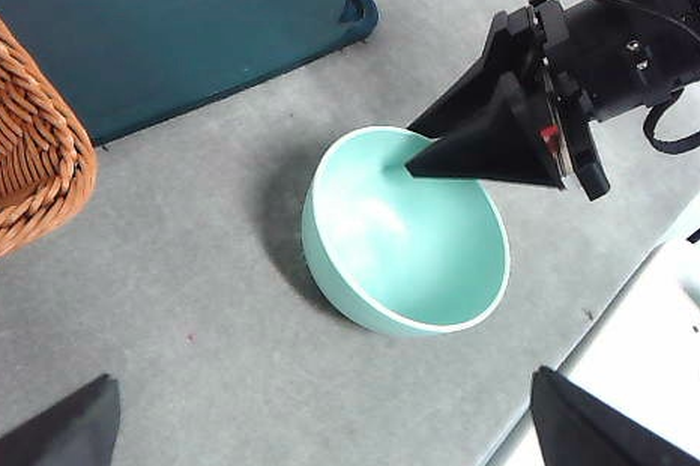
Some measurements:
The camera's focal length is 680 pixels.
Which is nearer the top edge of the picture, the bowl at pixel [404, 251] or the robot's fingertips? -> the bowl at pixel [404, 251]
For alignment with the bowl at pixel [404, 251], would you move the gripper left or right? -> right
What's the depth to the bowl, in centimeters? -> 41.7
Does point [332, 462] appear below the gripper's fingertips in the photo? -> yes
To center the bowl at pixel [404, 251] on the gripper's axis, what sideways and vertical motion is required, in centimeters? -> 4.6 right, then 8.9 down
